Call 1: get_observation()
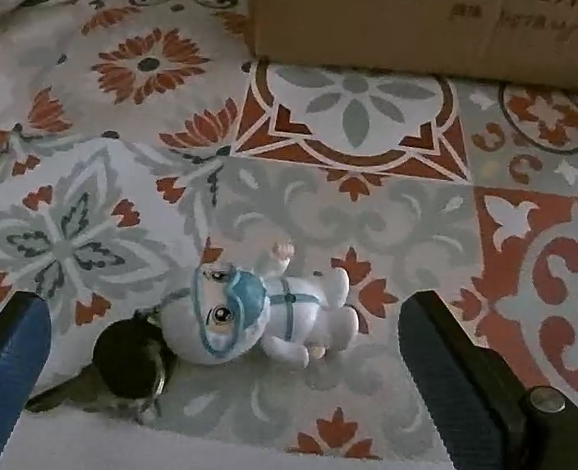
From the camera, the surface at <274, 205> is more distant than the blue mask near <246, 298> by 5 cm.
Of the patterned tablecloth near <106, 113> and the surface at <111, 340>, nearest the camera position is the surface at <111, 340>.
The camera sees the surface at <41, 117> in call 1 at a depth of 19 cm.
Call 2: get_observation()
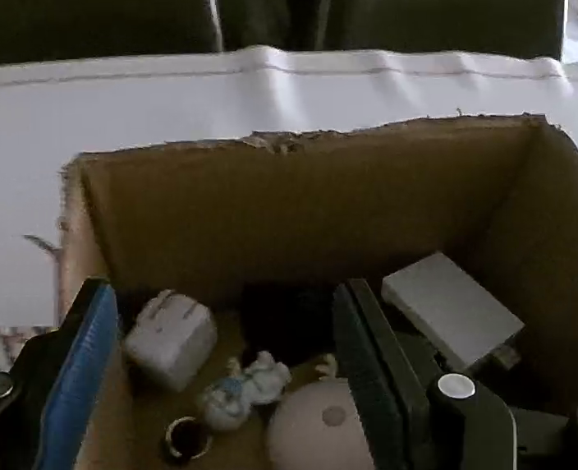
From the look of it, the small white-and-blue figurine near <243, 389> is 26 cm from the camera.
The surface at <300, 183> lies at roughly 22 cm from the camera.
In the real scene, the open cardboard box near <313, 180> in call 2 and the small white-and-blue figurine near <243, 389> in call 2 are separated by 12 cm, point to point.
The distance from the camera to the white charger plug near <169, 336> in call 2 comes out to 25 cm.
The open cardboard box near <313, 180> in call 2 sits 22 cm from the camera.
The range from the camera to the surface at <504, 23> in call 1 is 18 cm.
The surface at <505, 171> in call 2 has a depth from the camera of 25 cm.
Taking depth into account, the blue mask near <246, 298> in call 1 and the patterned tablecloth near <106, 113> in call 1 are 11 cm apart.
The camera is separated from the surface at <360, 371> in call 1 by 14 cm.
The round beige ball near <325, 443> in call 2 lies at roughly 24 cm from the camera.
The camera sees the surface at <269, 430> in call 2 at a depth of 25 cm.
